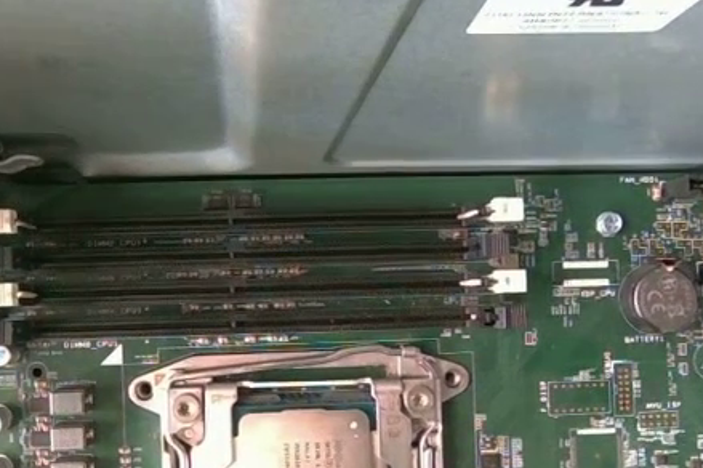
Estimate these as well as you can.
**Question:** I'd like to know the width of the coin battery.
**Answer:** The coin battery measures 2.4 cm across.

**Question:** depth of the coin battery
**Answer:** Looking through the camera, the coin battery is about 19.3 cm away.

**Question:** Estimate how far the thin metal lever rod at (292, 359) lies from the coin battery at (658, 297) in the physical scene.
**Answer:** The coin battery and the thin metal lever rod are 11.5 cm apart.

